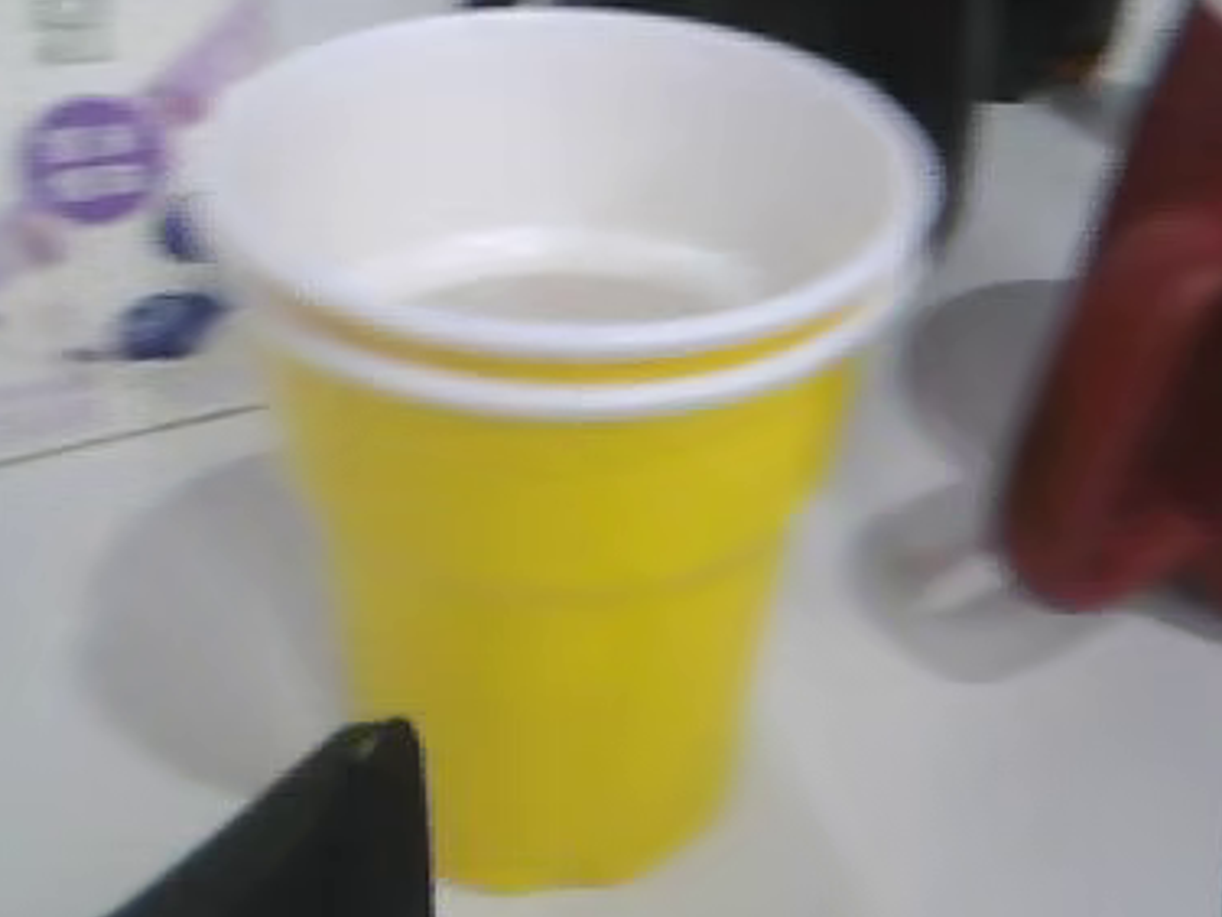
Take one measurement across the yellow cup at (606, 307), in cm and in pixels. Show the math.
Real span ≈ 9.3 cm
Edge pixels: (522, 14), (737, 761)
Span in the image = √((737 − 522)² + (761 − 14)²) = 777 px
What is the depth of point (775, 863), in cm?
19.2
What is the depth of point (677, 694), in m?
0.172
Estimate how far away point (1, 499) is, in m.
0.235
